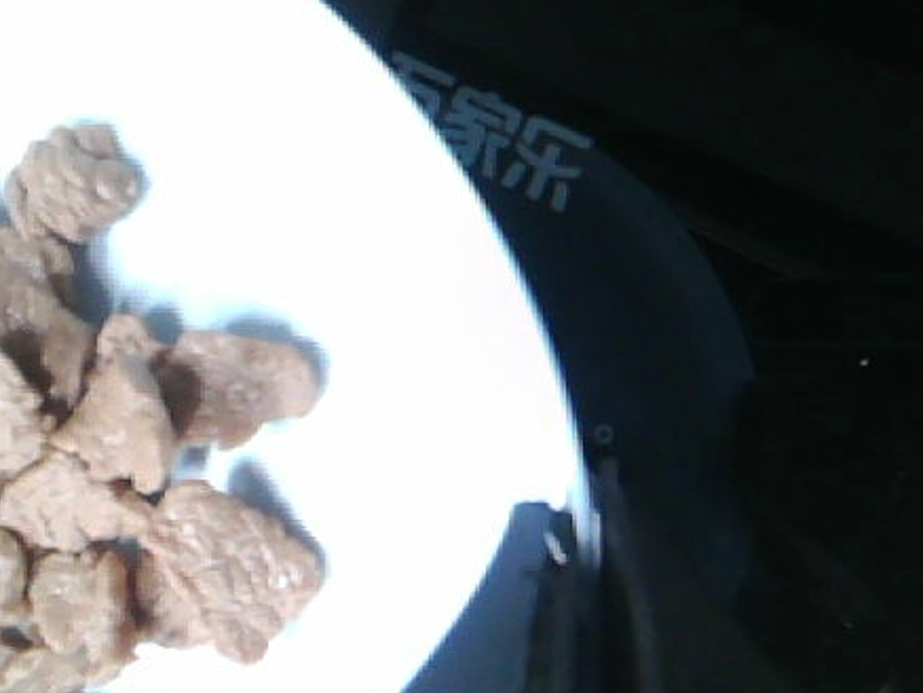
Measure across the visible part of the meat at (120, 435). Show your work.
Actual span ≈ 1.7 cm
Edges: (98, 481), (150, 373)
Apparent span = √((150 − 98)² + (481 − 373)²) = 120 px
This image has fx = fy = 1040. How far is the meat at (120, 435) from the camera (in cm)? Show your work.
Distance = focal length × actual span ÷ apparent span = 1040 × 1.7 ÷ 120 = 14.7 cm
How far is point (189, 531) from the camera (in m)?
0.144
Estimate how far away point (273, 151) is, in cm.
13.7
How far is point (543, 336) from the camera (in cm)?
11.6
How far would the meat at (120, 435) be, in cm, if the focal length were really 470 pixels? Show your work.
Distance = focal length × actual span ÷ apparent span = 470 × 1.7 ÷ 120 = 6.7 cm
